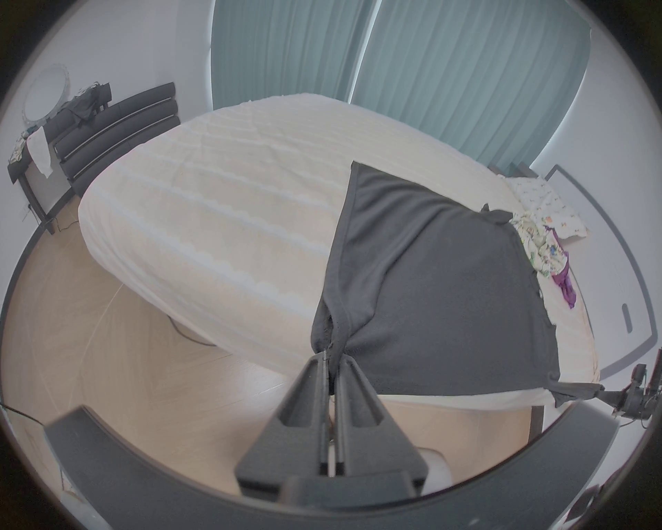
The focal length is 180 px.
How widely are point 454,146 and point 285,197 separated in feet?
5.863

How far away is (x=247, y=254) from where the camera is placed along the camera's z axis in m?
0.195

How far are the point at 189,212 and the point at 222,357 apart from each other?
0.476 metres

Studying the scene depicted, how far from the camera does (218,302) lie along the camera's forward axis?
0.177 m

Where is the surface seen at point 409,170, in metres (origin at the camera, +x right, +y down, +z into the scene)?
(0.219, -0.263, 0.440)

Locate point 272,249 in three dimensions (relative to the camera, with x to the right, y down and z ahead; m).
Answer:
(-0.068, -0.019, 0.206)

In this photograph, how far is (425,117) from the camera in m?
1.114

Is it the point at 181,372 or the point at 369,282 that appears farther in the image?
the point at 181,372

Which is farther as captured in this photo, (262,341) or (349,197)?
(349,197)

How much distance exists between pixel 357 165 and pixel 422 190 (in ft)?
0.515

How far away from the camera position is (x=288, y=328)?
0.574 ft

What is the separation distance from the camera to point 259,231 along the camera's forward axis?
0.710 ft

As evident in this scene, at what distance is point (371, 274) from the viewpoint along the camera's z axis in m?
0.198

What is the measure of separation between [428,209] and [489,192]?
0.660 m

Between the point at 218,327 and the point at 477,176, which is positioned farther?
the point at 477,176

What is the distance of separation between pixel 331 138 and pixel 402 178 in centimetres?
24.5

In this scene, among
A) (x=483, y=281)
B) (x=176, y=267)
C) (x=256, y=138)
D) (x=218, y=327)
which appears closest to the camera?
(x=176, y=267)

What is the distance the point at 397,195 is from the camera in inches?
12.56

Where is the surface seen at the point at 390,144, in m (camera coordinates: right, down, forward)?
(0.216, -0.434, 0.550)

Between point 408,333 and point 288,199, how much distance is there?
243 millimetres

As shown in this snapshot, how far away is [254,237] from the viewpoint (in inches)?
8.26

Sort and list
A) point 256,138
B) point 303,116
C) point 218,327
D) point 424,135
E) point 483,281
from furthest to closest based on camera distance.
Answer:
1. point 424,135
2. point 303,116
3. point 256,138
4. point 483,281
5. point 218,327

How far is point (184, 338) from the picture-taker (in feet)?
1.541
